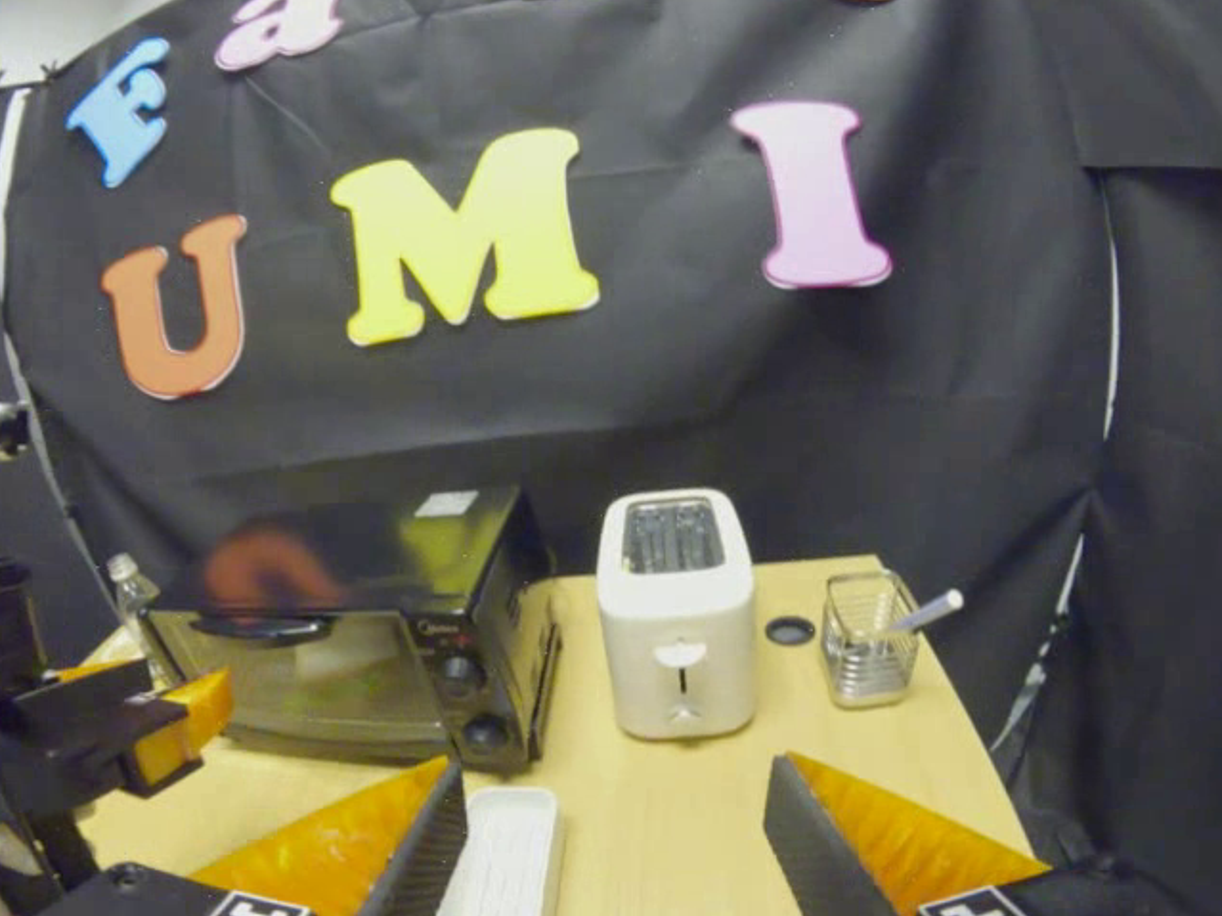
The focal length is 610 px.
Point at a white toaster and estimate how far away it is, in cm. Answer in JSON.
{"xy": [672, 534], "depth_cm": 53.9}
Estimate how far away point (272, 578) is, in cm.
48.8
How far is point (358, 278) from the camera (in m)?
0.76
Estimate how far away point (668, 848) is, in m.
0.40
